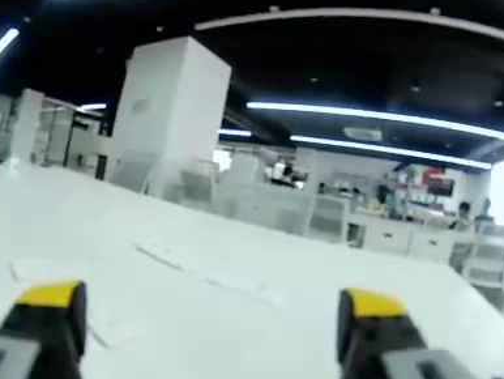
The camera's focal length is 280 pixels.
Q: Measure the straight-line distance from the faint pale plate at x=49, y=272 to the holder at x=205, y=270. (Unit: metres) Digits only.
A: 0.27
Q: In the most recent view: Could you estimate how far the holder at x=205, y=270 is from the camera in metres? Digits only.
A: 0.48
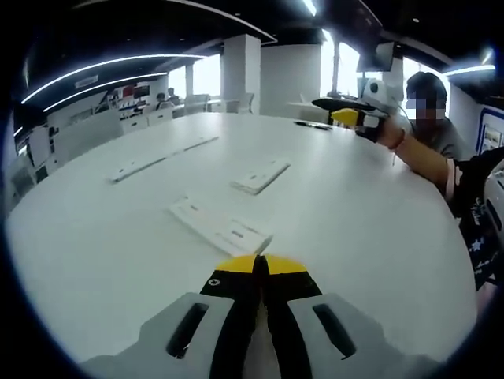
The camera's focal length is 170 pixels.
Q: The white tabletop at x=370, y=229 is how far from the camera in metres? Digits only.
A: 0.15
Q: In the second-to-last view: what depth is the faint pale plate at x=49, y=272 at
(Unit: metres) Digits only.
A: 0.28
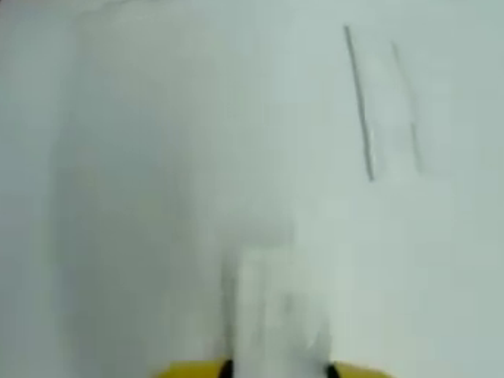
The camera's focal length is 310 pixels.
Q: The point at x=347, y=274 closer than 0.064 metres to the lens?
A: no
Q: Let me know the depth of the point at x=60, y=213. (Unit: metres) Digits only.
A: 0.16
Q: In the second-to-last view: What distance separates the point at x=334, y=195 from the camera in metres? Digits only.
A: 0.20
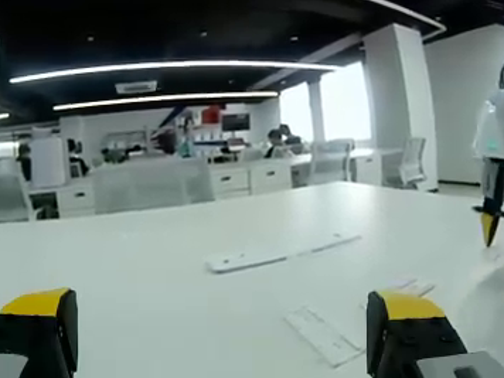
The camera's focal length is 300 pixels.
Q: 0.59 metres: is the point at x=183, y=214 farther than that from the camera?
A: yes
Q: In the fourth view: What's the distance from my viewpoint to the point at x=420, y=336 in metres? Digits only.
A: 0.08
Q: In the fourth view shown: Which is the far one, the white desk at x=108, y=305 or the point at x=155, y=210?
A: point at x=155, y=210
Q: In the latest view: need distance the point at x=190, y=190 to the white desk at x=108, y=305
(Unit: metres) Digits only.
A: 0.81
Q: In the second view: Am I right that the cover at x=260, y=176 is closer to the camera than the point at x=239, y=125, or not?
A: yes
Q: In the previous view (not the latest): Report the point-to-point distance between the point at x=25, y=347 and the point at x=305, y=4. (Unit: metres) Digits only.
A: 0.29
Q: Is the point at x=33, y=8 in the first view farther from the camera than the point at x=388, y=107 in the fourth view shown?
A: no
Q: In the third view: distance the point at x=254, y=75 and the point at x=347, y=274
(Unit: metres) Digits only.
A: 0.12
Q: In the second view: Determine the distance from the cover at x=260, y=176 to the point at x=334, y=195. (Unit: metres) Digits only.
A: 0.11
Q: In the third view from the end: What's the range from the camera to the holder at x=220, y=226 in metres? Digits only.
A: 0.16
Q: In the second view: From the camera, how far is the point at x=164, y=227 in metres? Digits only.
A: 0.15
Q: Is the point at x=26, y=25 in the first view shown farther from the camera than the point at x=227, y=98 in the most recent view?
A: no
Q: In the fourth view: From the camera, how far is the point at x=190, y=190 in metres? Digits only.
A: 1.19
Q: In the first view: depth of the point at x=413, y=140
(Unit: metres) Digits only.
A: 5.42
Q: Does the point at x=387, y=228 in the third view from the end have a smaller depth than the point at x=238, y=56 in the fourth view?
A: yes
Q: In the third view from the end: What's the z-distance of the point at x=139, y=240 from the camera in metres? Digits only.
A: 0.13
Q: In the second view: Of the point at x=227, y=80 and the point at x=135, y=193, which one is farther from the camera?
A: point at x=227, y=80
